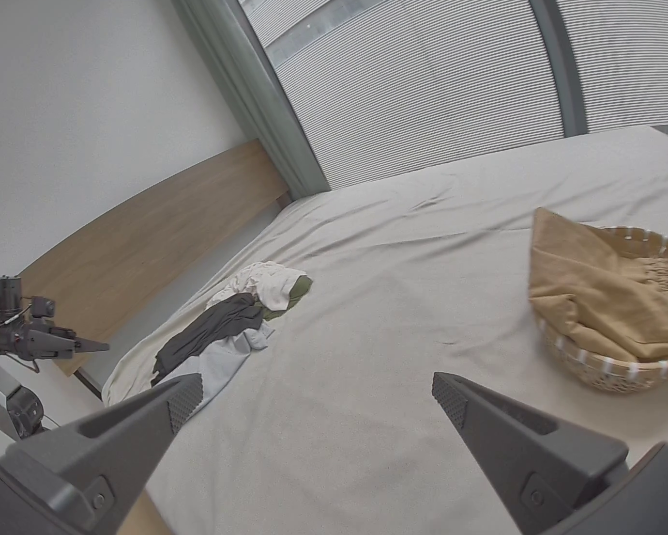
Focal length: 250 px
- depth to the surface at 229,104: 127.7 cm
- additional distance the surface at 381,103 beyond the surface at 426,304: 66.3 cm
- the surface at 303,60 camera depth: 110.9 cm
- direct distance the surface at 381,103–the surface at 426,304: 111.5 cm
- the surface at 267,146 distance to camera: 137.7 cm
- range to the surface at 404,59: 93.6 cm
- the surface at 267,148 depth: 138.9 cm
